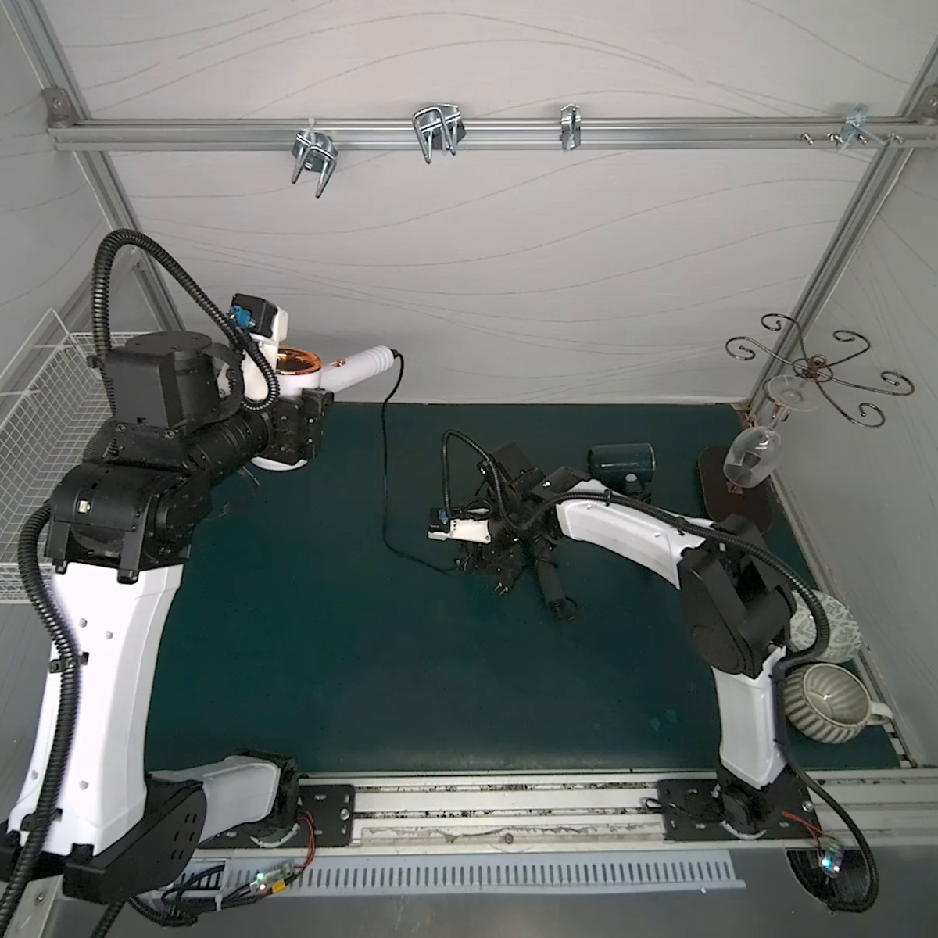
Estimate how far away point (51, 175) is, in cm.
79.3
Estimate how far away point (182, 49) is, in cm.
77.8
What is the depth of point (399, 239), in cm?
98.3
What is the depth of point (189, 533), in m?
0.41
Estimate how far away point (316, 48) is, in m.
0.77
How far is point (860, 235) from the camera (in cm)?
94.6
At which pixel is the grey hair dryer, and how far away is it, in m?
(542, 542), 0.977 m
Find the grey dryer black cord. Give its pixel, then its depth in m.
(504, 588), 0.955 m
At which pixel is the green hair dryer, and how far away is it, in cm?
(640, 457), 106.5 cm
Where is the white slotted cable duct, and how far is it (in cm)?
(311, 875), 71.0 cm
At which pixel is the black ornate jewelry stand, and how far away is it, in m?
(808, 384), 0.852 m
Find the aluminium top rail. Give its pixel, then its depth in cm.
(929, 133), 80.4 cm
